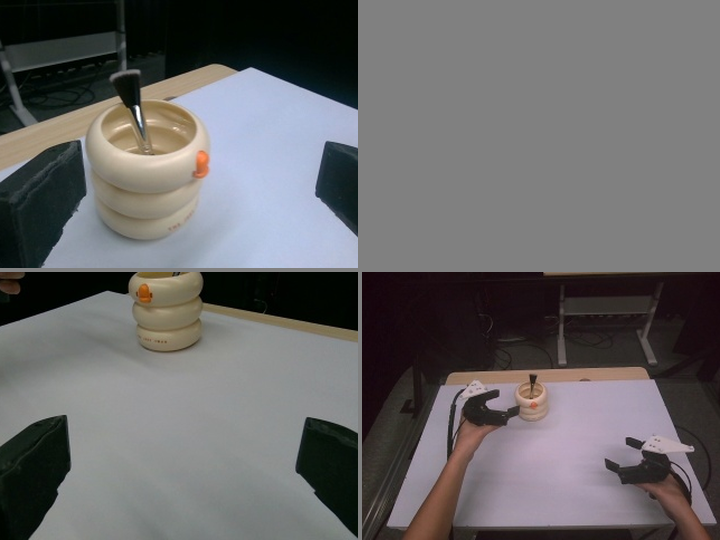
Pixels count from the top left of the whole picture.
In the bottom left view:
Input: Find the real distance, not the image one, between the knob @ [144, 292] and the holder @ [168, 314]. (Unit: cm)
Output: Looks like 4.1 cm.
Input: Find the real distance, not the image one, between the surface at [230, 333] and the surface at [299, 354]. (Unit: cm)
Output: Looks like 10.7 cm.
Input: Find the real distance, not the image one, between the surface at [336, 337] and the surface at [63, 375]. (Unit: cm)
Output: Looks like 43.1 cm.
